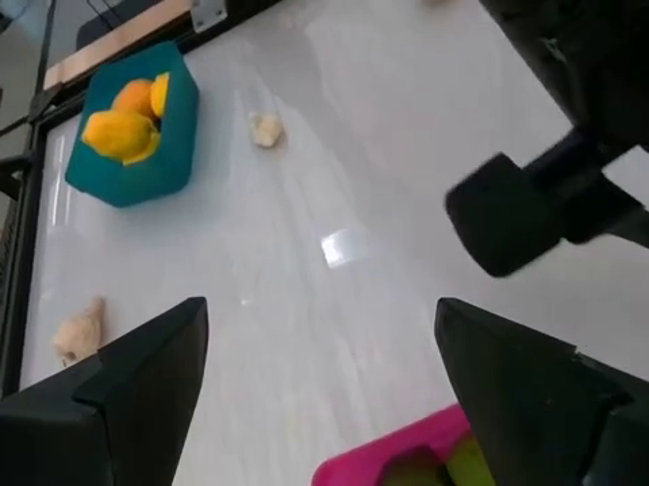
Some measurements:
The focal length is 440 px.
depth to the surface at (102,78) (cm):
53
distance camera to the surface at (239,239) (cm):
42
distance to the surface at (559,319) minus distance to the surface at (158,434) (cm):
23
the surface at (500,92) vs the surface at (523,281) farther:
surface at (500,92)
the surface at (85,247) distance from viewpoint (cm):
49
